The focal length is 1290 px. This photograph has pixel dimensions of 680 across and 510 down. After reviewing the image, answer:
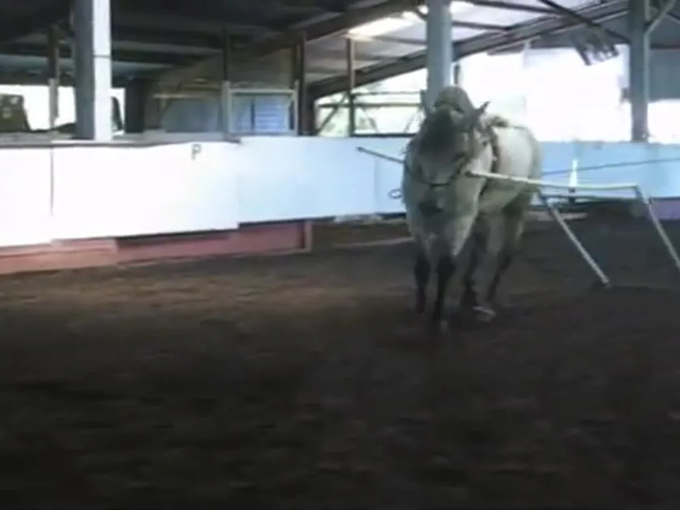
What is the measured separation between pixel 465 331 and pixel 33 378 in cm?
260

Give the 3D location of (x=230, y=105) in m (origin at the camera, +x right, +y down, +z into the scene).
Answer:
(-1.65, -2.25, 19.39)

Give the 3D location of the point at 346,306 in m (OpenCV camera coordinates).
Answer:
(0.04, 0.34, 8.56)

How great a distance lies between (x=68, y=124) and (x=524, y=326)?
46.2 feet

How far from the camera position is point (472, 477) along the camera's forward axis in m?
4.03

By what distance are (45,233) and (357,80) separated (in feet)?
52.6

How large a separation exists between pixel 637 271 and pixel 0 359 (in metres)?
6.15

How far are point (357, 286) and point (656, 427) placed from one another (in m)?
5.19

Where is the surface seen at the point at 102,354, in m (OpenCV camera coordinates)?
(-1.20, 0.51, 6.52)

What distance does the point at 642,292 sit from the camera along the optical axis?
923 cm

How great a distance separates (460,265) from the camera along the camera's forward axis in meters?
10.9

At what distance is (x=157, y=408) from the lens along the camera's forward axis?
510 cm

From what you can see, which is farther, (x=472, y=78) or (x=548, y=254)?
(x=472, y=78)

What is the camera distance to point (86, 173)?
36.2 feet

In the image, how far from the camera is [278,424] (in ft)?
15.8

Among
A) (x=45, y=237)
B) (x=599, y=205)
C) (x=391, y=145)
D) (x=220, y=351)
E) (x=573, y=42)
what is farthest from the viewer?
(x=573, y=42)

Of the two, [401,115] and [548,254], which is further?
[401,115]

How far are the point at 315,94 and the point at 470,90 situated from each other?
10.6 feet

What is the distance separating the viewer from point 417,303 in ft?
26.4

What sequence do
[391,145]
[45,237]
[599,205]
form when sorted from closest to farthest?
1. [45,237]
2. [391,145]
3. [599,205]

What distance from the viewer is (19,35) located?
17.0 m

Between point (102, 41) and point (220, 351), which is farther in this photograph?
point (102, 41)

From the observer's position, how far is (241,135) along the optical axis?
14628mm
